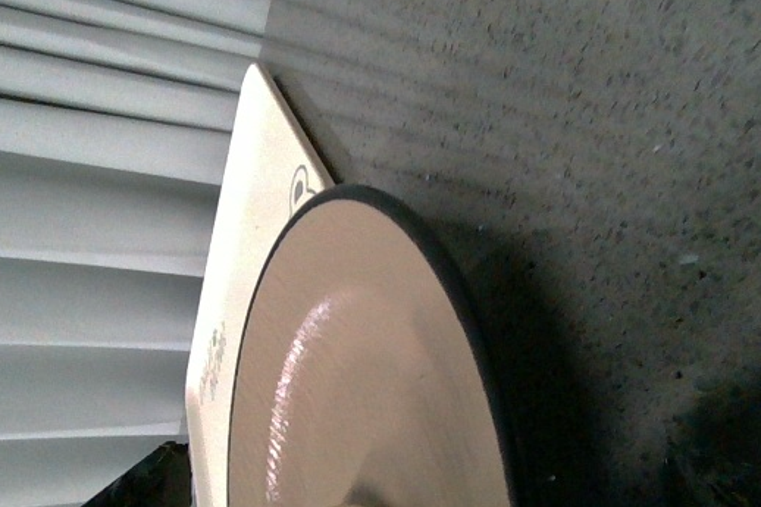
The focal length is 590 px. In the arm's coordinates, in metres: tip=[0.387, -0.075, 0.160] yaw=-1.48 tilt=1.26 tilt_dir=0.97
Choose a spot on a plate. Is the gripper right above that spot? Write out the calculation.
Plate: pixel (366, 403)
Spot straight below the gripper: (499, 457)
Gap right in the picture ≈ -0.117 m
Gap up in the picture ≈ 0.010 m
Picture right, in the arm's axes = (cos(yaw), sin(yaw)) = (cos(-1.48), sin(-1.48)) = (0.091, -0.996)
Picture up, in the arm's axes = (-sin(yaw), cos(yaw)) = (0.996, 0.091)
Move = gap right × picture right + gap up × picture up = -0.117 × (0.091, -0.996) + 0.010 × (0.996, 0.091) = (-0.001, 0.117) m
Target = tip + move = (0.387, -0.075) + (-0.001, 0.117) = (0.386, 0.042) m
Distance to move = √((-0.001)² + 0.117²) = 0.117 m
Lined up (within 0.02 m)? 0.117 ≥ 0.02, so no
